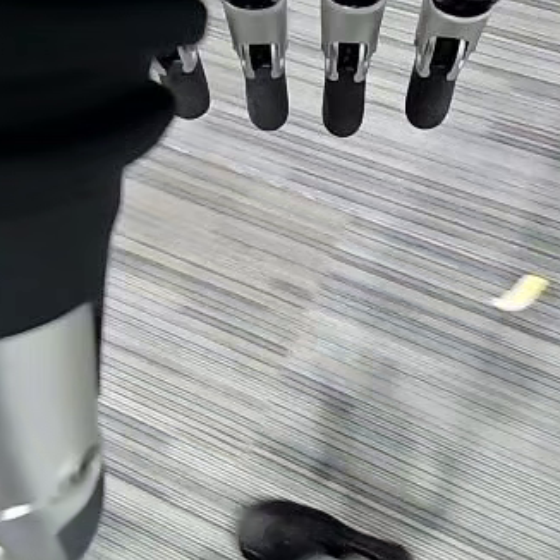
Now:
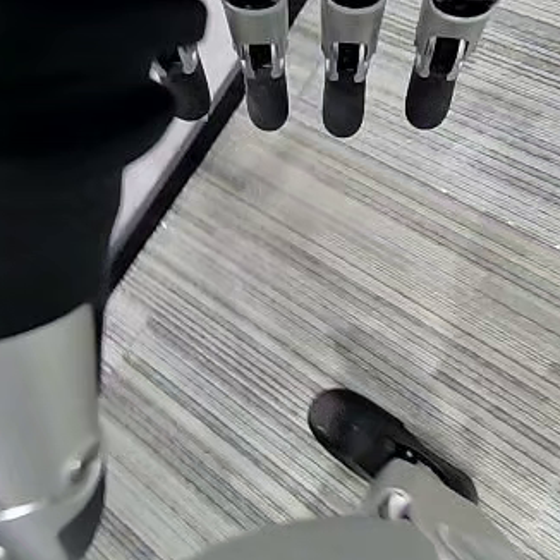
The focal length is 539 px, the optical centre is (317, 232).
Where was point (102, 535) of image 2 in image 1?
out of view
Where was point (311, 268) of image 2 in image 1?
hidden
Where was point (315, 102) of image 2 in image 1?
hidden
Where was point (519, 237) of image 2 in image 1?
[243, 180]
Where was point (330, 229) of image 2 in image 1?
hidden
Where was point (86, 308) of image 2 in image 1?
on the gripper
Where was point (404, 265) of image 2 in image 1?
[146, 219]
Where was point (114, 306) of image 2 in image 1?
out of view
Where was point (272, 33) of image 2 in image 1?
on the gripper
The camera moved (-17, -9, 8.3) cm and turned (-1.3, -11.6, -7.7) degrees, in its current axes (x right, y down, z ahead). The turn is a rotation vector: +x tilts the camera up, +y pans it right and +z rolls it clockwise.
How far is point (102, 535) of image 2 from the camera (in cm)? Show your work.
Same point in image 1: out of view, so can't triangulate
Depth ≈ 64.0 cm
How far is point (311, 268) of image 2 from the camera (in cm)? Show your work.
Same point in image 1: hidden, so can't triangulate
Depth ≈ 65.9 cm
